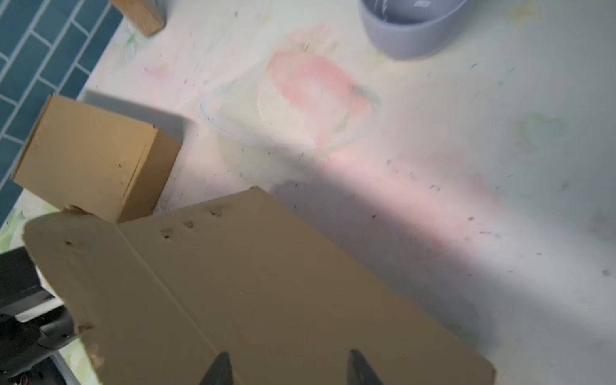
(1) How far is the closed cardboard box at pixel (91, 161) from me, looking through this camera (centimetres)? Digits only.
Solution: 39.6
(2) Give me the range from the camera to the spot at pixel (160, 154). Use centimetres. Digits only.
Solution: 39.0
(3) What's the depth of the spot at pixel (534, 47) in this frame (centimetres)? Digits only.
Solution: 33.3
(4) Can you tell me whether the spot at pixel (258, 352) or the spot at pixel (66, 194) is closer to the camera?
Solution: spot at pixel (258, 352)
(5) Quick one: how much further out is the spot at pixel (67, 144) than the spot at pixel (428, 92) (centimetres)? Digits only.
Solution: 7.3
